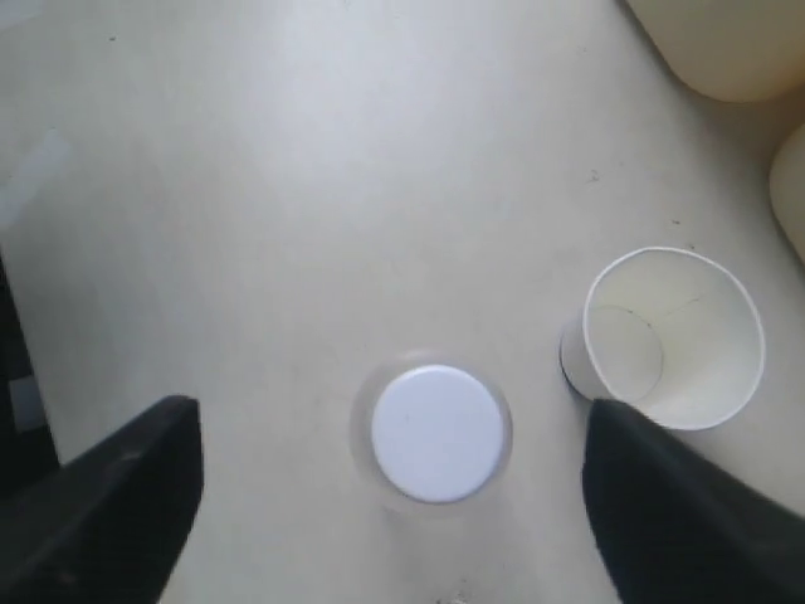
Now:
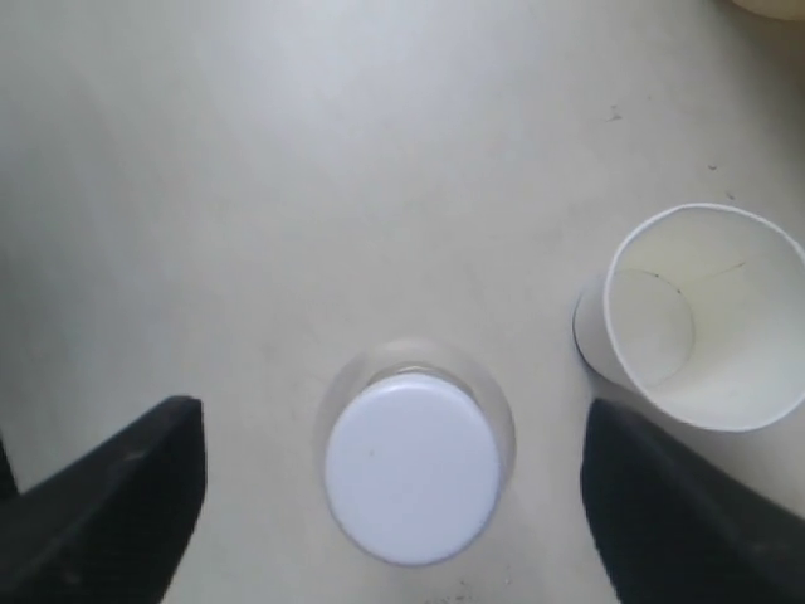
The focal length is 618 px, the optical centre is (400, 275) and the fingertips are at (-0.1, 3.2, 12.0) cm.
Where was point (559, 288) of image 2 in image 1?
[546, 323]
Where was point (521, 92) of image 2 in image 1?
[512, 156]
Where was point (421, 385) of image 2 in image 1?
[445, 370]
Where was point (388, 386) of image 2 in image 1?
[419, 370]
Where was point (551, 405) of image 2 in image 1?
[542, 424]
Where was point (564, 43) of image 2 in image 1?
[549, 117]
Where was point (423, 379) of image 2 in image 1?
[445, 367]
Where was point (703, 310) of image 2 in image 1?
[670, 340]
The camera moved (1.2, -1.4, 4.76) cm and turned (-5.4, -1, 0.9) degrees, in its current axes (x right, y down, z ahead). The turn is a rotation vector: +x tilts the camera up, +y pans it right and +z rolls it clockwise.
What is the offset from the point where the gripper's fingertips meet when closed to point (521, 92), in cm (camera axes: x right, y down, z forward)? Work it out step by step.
Same point in image 1: (512, 156)
Lens distortion: small
Corrected for the turn = (512, 156) rotated by (5.4, 1, -0.9) degrees = (524, 92)
Disparity in x = 524 - 521 = 3 px, too small to triangulate
Depth by eye ≈ 30.9 cm
Right of the camera = (x - centre x) · depth / focal length = (521 - 400) · 30.9 / 618 = 6.0 cm
Down from the camera = (y - centre y) · depth / focal length = (92 - 275) · 30.9 / 618 = -9.2 cm
Offset = (right, down, depth) - fingertips = (6.0, -9.2, 30.9) - (-0.1, 3.2, 12.0) = (6.1, -12.4, 18.9) cm
Is that point where the fingertips would close? no
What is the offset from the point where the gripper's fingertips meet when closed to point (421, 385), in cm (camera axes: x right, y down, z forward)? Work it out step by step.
Same point in image 1: (445, 370)
Lens distortion: small
Corrected for the turn = (445, 370) rotated by (5.4, 1, -0.9) degrees = (456, 310)
Disparity in y = 310 - 385 = -75 px
Pixels from centre = 310 - 275 = 35 px
Depth = (focal length · move down - pixels from centre · move ahead) / disparity = (618 · (-1.4) - 35 · 4.76) / (-75) = (-865.2 - 166.6) / (-75) = -1031.8 / (-75) = 13.8 cm
Right of the camera = (x - centre x) · depth / focal length = (421 - 400) · 13.8 / 618 = 0.5 cm
Down from the camera = (y - centre y) · depth / focal length = (385 - 275) · 13.8 / 618 = 2.5 cm
Offset = (right, down, depth) - fingertips = (0.5, 2.5, 13.8) - (-0.1, 3.2, 12.0) = (0.6, -0.7, 1.8) cm
Is that point where the fingertips would close? no
